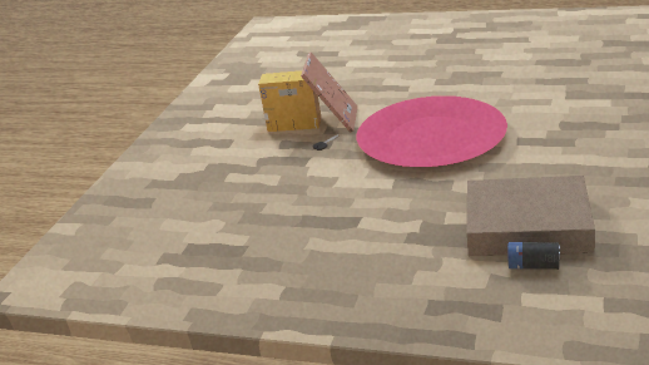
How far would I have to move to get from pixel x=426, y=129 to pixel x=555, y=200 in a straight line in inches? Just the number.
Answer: 13.2
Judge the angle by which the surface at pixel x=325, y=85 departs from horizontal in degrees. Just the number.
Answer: 58
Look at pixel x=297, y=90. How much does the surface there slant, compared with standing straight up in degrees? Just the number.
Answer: 0
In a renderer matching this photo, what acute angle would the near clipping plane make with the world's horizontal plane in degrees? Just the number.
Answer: 60
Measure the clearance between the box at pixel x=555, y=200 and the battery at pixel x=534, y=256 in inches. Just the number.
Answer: 0.2
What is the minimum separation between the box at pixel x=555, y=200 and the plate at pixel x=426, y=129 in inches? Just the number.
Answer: 3.3
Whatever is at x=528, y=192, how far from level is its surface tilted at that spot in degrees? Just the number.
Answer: 0
